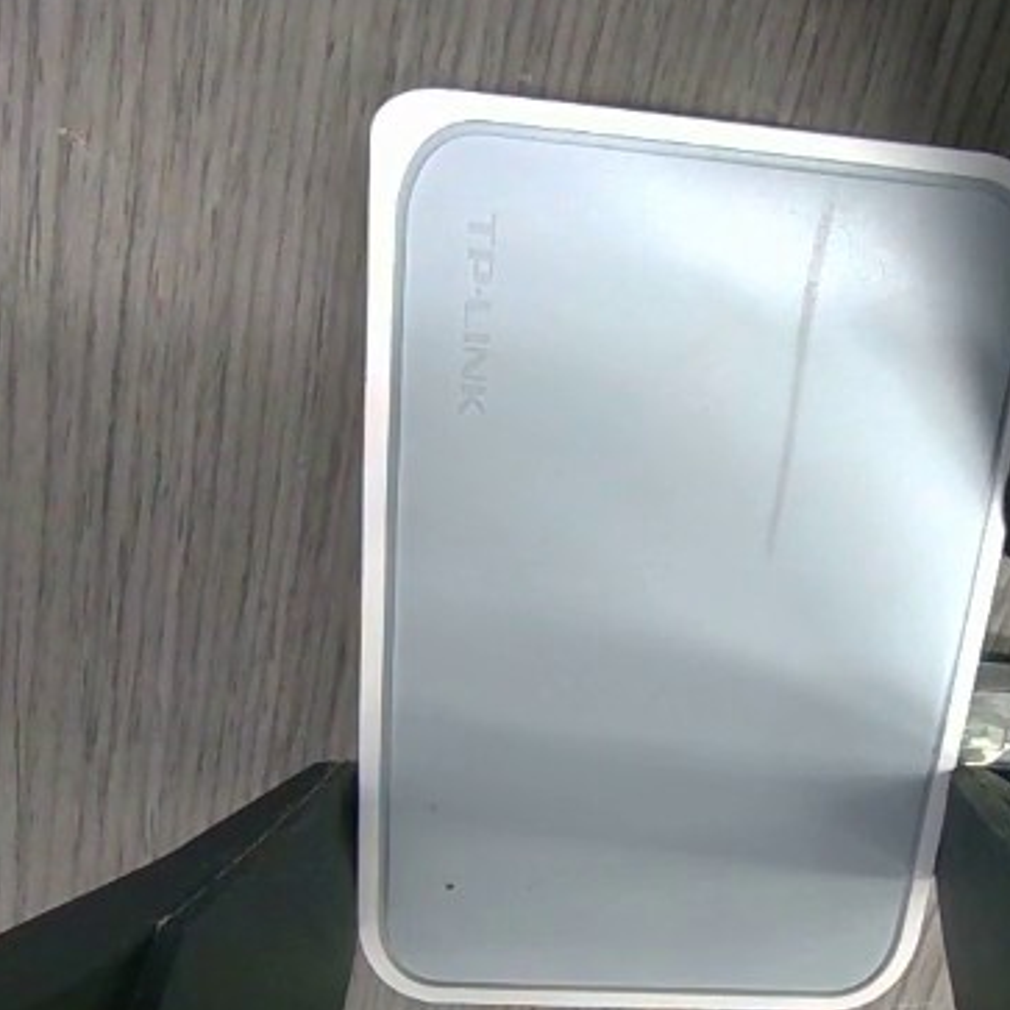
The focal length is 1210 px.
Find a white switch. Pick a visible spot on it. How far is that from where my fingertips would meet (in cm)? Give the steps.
Where the fingertips would meet: at (638, 788), depth ≈ 14.9 cm
White switch: at (683, 555), depth ≈ 12.9 cm
Forward = object depth - fingertip depth = 12.9 - 14.9 = -2.0 cm
Right of the fingertips ≈ 0.5 cm
Down from the fingertips ≈ -2.7 cm
Straight-line distance = sqrt(forward^2 + right^2 + down^2) = sqrt((-2.0)^2 + 0.5^2 + (-2.7)^2) = 3.4 cm
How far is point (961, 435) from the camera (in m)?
0.127
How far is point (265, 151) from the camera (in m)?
0.130
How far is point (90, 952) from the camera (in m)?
0.085
